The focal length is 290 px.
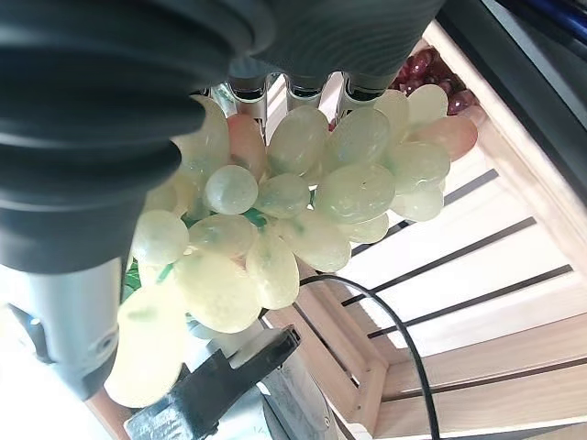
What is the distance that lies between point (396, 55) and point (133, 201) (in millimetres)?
81

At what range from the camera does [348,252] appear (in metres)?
0.12

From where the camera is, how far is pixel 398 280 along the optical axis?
438 millimetres

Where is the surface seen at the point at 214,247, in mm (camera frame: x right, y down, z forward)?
(-24, 5, 108)

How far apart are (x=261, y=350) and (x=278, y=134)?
0.393 feet

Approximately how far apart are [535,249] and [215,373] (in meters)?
0.39

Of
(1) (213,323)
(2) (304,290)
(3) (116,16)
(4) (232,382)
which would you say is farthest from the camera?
(2) (304,290)

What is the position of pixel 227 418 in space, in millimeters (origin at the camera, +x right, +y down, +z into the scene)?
(-32, 115, 179)

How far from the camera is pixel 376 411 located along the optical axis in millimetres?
444

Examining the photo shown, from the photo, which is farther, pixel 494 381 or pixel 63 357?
pixel 494 381

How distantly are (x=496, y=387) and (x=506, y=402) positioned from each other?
2.6 centimetres

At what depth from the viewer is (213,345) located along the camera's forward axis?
167mm

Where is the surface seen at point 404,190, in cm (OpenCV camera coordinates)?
(5.4, -1.8, 12.4)

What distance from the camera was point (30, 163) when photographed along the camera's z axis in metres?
0.04

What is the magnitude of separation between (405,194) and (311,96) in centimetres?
5.8

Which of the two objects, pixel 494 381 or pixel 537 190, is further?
pixel 494 381

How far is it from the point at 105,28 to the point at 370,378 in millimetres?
547

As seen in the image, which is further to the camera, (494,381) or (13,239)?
(494,381)

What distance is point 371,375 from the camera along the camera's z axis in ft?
1.60

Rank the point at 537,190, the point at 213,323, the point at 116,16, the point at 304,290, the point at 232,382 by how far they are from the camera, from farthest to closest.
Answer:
1. the point at 304,290
2. the point at 537,190
3. the point at 232,382
4. the point at 213,323
5. the point at 116,16

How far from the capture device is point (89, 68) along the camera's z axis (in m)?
0.04

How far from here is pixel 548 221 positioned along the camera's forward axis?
9.68 inches

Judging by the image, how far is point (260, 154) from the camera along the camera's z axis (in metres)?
0.12
